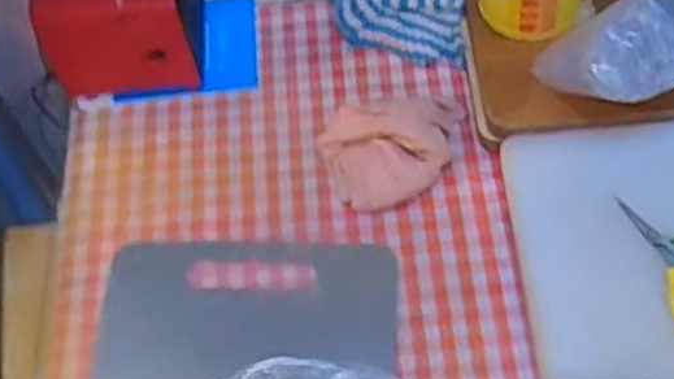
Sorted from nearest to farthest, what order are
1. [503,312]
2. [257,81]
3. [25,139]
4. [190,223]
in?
[503,312]
[190,223]
[257,81]
[25,139]

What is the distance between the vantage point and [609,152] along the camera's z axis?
74.4cm

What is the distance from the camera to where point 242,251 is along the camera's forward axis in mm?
774

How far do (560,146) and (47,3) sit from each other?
454mm

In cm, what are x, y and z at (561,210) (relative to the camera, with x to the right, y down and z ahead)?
(18.4, 1.7, 74.5)

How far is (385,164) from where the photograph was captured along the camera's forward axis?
78.6 cm

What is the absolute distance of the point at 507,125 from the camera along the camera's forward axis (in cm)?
78.9

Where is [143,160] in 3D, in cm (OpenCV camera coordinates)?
(-17.5, -2.6, 84.5)

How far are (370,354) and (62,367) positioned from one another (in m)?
0.24

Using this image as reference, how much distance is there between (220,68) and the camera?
90.4cm

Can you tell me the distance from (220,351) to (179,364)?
0.03m

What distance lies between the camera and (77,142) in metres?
0.87

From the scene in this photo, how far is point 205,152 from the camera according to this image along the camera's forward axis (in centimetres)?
84.5

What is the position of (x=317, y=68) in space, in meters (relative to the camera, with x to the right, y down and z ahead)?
(-0.018, -0.116, 0.891)

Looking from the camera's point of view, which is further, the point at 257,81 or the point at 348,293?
the point at 257,81

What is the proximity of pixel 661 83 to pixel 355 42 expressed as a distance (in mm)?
300

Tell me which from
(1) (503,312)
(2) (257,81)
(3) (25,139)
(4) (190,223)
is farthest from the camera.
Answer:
(3) (25,139)

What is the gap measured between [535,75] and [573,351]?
239mm

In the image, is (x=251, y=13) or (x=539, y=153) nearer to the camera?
(x=539, y=153)

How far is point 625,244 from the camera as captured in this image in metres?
0.72

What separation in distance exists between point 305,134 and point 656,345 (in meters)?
0.36

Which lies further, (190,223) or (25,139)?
(25,139)

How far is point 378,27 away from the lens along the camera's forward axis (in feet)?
2.94
